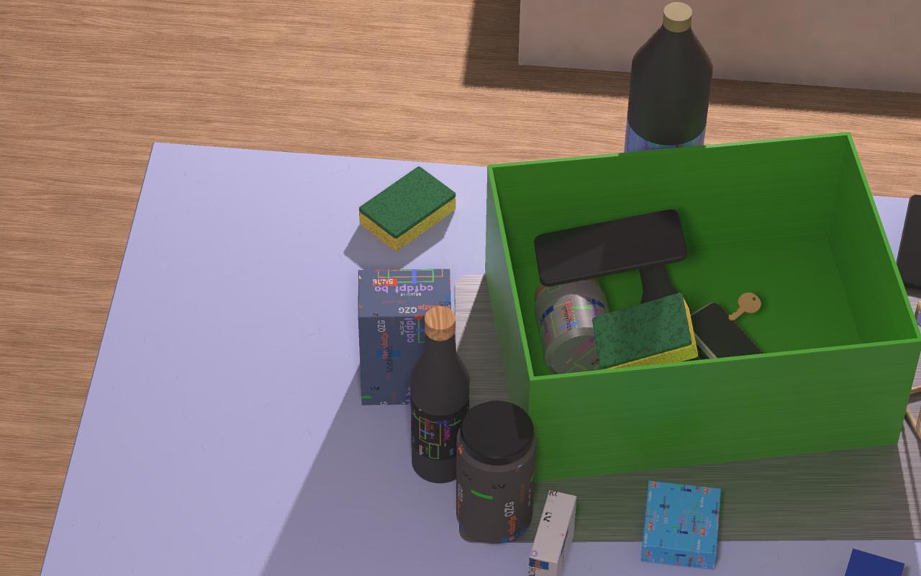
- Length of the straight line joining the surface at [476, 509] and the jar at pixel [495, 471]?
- about 0.2 ft
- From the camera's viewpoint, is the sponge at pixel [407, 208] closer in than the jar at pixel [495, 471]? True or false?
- false
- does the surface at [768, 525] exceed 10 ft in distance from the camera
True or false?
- false
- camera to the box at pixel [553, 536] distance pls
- about 7.3 ft
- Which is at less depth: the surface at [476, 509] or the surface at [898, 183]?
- the surface at [476, 509]
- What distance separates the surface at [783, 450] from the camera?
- about 7.8 ft
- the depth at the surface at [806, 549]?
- about 7.6 ft
